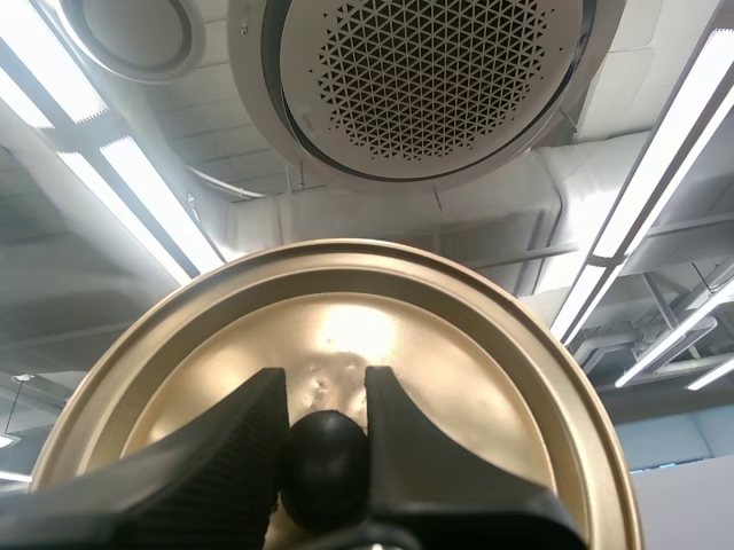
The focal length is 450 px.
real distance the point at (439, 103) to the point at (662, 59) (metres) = 1.3
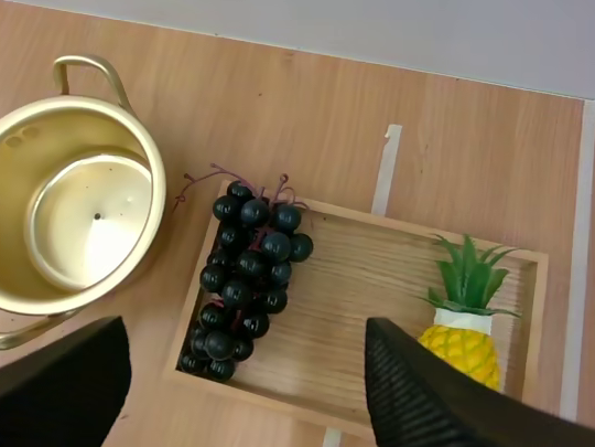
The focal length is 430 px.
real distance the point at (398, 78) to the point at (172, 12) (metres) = 0.2
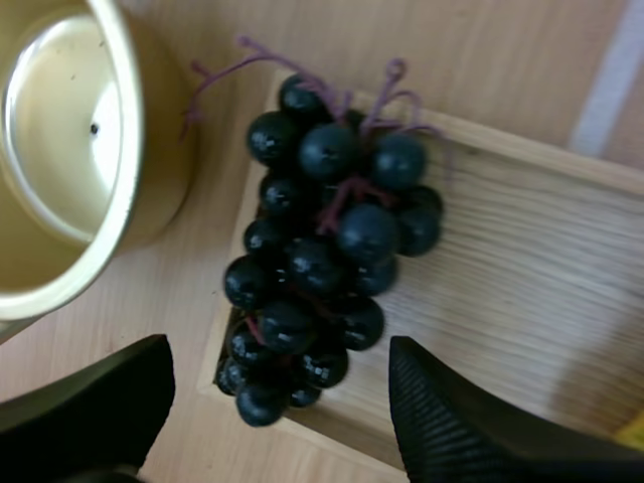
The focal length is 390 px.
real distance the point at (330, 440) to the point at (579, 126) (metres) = 0.2
